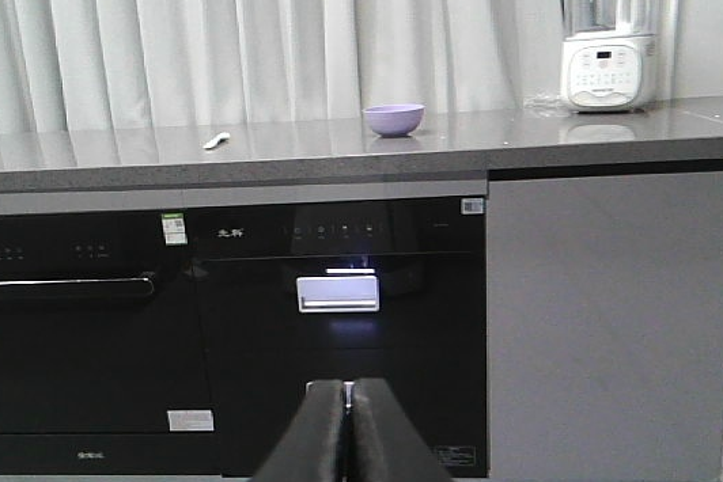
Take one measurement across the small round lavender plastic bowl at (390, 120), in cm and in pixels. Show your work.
Physical size ~ 11.5 cm
Edges: (366, 120), (420, 120)
Size in the image = 420 - 366 = 54 px
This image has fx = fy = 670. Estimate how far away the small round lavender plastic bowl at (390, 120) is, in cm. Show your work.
Distance from the camera = focal length * physical size / size in the image = 670 * 11.5 / 54 = 142.7 cm
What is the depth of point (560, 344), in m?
1.31
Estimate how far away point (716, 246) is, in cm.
121.3
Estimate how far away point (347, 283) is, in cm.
130.9
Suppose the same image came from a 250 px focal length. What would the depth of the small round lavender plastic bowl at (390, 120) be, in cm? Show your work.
Distance from the camera = focal length * physical size / size in the image = 250 * 11.5 / 54 = 53.2 cm
